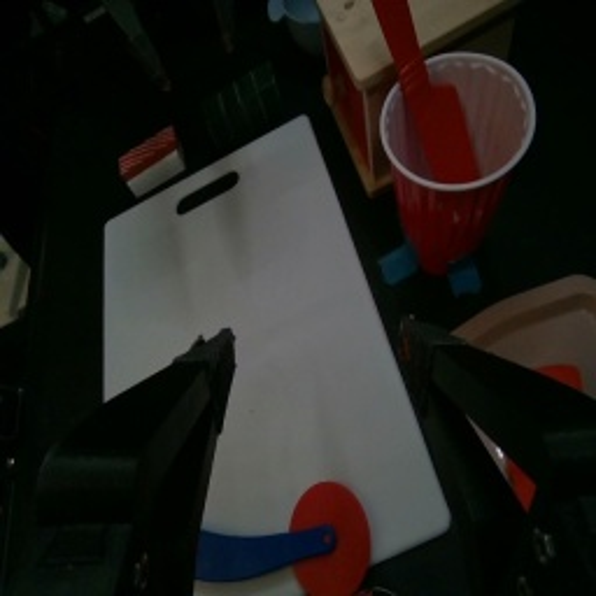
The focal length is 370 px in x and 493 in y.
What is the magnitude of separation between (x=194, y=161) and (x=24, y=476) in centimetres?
31.1

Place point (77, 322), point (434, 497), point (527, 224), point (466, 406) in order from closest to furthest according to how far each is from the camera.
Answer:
1. point (466, 406)
2. point (434, 497)
3. point (527, 224)
4. point (77, 322)

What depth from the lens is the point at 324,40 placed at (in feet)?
1.26

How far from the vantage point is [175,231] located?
0.42 metres

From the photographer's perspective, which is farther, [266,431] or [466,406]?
[266,431]

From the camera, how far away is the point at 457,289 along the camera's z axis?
1.037ft

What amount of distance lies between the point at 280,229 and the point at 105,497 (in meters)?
0.33

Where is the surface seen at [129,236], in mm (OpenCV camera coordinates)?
(-206, -54, 439)

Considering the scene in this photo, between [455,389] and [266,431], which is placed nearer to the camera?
[455,389]

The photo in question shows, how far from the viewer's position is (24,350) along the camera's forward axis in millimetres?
409

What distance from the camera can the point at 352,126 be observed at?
380 millimetres

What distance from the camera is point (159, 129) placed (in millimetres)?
513

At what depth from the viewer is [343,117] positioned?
0.41m

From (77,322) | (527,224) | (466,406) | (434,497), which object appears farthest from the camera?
(77,322)

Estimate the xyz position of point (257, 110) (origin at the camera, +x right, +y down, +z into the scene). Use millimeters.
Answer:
(-53, -173, 455)

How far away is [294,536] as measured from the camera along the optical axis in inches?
10.35

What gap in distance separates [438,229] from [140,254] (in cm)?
32.4

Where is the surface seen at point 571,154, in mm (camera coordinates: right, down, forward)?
(257, -100, 342)

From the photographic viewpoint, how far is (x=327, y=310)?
335 millimetres

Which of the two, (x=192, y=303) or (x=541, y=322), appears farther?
(x=192, y=303)

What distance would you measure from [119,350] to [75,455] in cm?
33.4

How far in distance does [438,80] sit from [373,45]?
0.06 meters

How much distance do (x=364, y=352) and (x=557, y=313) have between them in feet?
0.51
